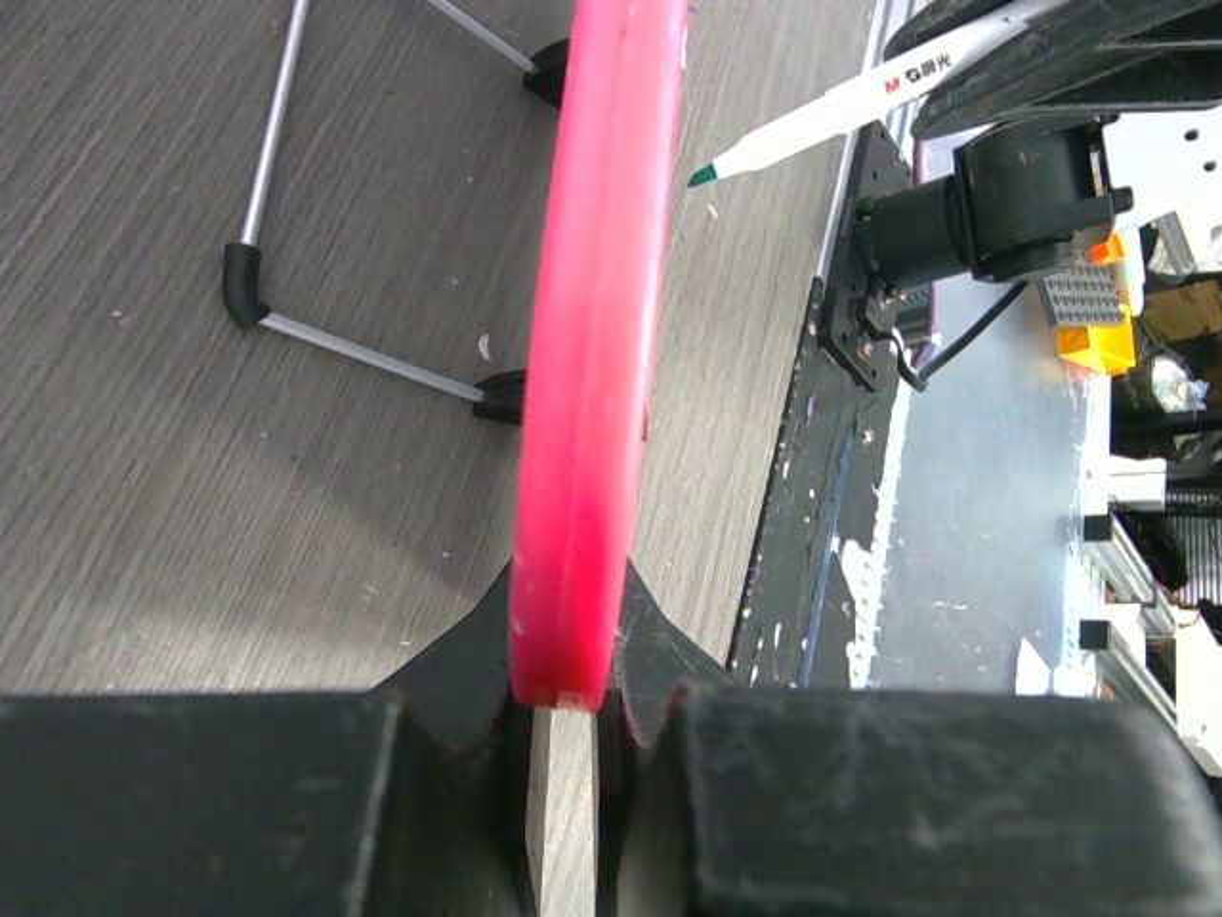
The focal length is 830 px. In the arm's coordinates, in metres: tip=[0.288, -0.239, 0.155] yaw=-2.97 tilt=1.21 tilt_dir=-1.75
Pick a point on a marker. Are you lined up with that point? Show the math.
Marker: pixel (904, 77)
Where the gripper would land if lowered vertically: (262, 592)
Error right in the picture: about 0.060 m
Error up in the picture: about 0.105 m
Picture right, in the arm's axes = (cos(yaw), sin(yaw)) = (cos(-2.97), sin(-2.97)) = (-0.985, -0.171)
Picture up, in the arm's axes = (-sin(yaw), cos(yaw)) = (0.171, -0.985)
Move = error right * picture right + error up * picture up = 0.060 * (-0.985, -0.171) + 0.105 * (0.171, -0.985) = (-0.041, -0.114) m
Goal = tip + move = (0.288, -0.239) + (-0.041, -0.114) = (0.247, -0.353) m
Length of the move = sqrt((-0.041)^2 + (-0.114)^2) = 0.121 m
Lined up (within 0.02 m)? 0.121 >= 0.02, so no
